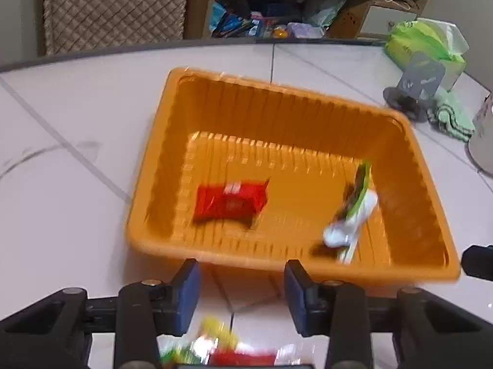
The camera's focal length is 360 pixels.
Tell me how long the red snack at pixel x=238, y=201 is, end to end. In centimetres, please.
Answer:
6.4
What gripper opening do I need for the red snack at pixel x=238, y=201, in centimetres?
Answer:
3.2
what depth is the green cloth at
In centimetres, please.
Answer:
51.3
